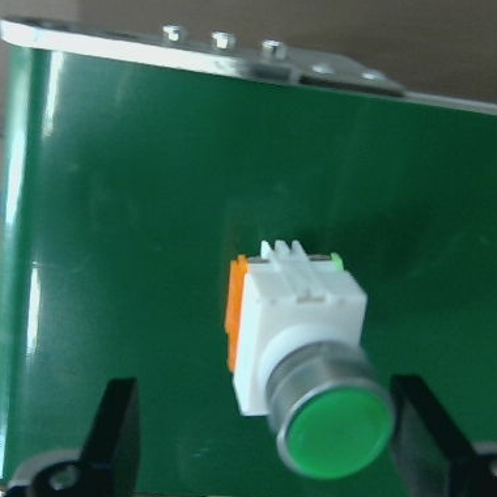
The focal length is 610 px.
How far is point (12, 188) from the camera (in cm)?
17.6
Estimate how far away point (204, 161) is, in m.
0.177
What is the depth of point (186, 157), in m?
0.176
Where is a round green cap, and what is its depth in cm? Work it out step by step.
Position in the image: (336, 434)
Edge pixels: (294, 462), (384, 402)
Apparent size = √((384 − 294)² + (462 − 402)²) = 108 px
Actual size ≈ 2.7 cm
Distance = focal length × actual size / apparent size = 610 × 2.7 / 108 = 15.2 cm
